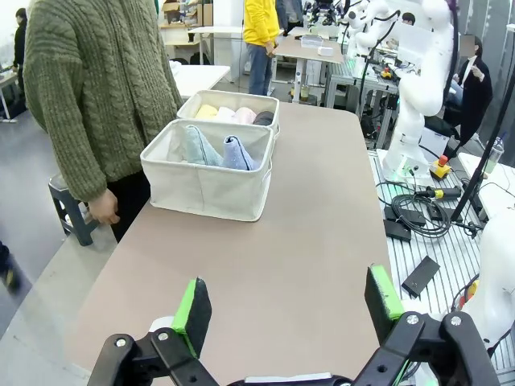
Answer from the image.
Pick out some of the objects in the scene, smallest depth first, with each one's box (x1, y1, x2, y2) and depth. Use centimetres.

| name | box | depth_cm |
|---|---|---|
| light blue folded cloth | [222, 136, 259, 170] | 58.9 |
| white fabric storage bin | [141, 119, 274, 221] | 63.3 |
| dark gray folded cloth | [253, 111, 274, 126] | 92.4 |
| pale pink folded cloth | [233, 107, 257, 125] | 94.1 |
| white fabric storage bin | [177, 90, 280, 138] | 94.7 |
| clear plastic container | [485, 137, 505, 174] | 95.0 |
| yellow folded cloth | [196, 105, 218, 119] | 95.2 |
| gray plastic stool | [48, 175, 98, 246] | 146.2 |
| clear plastic container | [301, 35, 323, 48] | 256.3 |
| cardboard box | [197, 4, 213, 27] | 354.0 |

